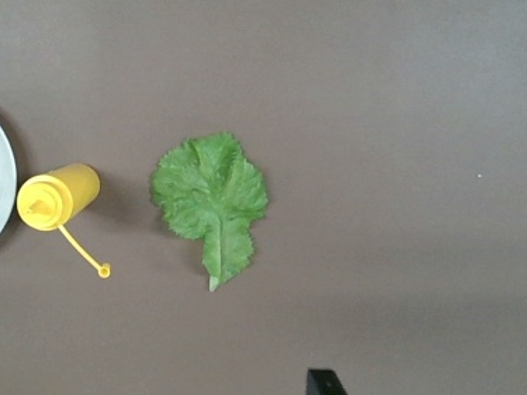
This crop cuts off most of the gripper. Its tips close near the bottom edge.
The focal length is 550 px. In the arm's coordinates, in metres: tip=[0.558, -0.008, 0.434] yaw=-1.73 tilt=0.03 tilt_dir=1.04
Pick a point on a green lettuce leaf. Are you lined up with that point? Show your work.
Green lettuce leaf: at (210, 194)
Going straight down, the gripper lands at: (186, 198)
Error right in the picture: about 0.025 m
Error up in the picture: about 0.005 m
Picture right, in the arm's axes = (cos(yaw), sin(yaw)) = (cos(-1.73), sin(-1.73)) = (-0.159, -0.987)
Picture up, in the arm's axes = (-sin(yaw), cos(yaw)) = (0.987, -0.159)
Move = error right * picture right + error up * picture up = 0.025 * (-0.159, -0.987) + 0.005 * (0.987, -0.159) = (0.001, -0.025) m
Target = tip + move = (0.558, -0.008) + (0.001, -0.025) = (0.559, -0.033) m
Length of the move = sqrt(0.001^2 + (-0.025)^2) = 0.025 m
Lined up (within 0.02 m)? 0.025 >= 0.02, so no
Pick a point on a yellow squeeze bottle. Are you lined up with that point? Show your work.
Yellow squeeze bottle: at (54, 196)
Going straight down, the gripper lands at: (186, 198)
Error right in the picture: about -0.106 m
Error up in the picture: about 0.022 m
Picture right, in the arm's axes = (cos(yaw), sin(yaw)) = (cos(-1.73), sin(-1.73)) = (-0.159, -0.987)
Picture up, in the arm's axes = (-sin(yaw), cos(yaw)) = (0.987, -0.159)
Move = error right * picture right + error up * picture up = -0.106 * (-0.159, -0.987) + 0.022 * (0.987, -0.159) = (0.039, 0.101) m
Target = tip + move = (0.558, -0.008) + (0.039, 0.101) = (0.597, 0.093) m
Length of the move = sqrt(0.039^2 + 0.101^2) = 0.108 m
Lined up (within 0.02 m)? 0.108 >= 0.02, so no
